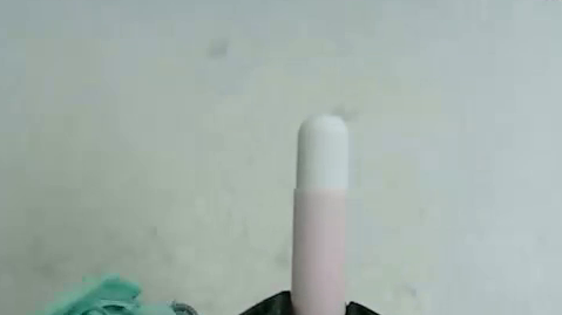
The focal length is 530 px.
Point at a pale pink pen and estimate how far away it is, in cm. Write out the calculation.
Position in the image: (319, 223)
Edges: (295, 311), (344, 312)
Apparent size = sqrt((344 - 295)**2 + (312 - 311)**2) = 49 px
True size ~ 1.2 cm
Depth = focal length * true size / apparent size = 530 * 1.2 / 49 = 13.0 cm
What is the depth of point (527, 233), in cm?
35.9
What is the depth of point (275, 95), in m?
0.372
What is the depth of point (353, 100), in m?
0.376
